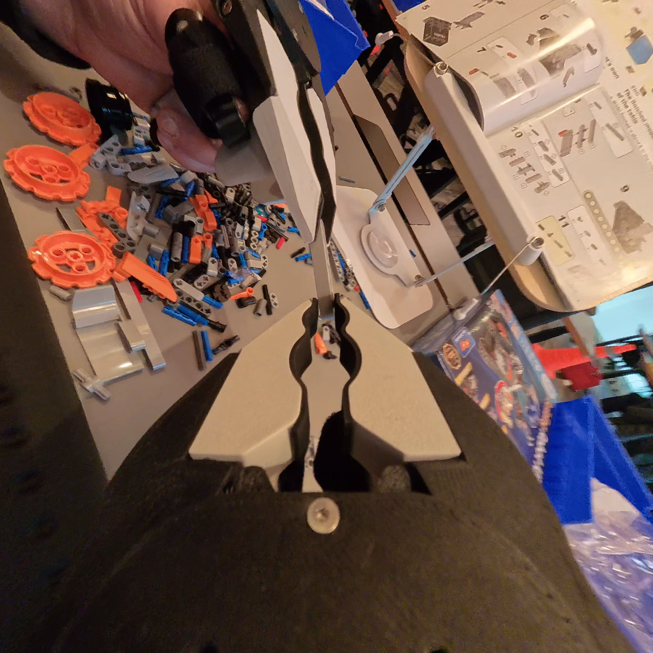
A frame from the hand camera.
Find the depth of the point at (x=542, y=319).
121.9 centimetres
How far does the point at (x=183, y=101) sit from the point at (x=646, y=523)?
70.7 centimetres
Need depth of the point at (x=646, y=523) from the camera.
39.3 centimetres
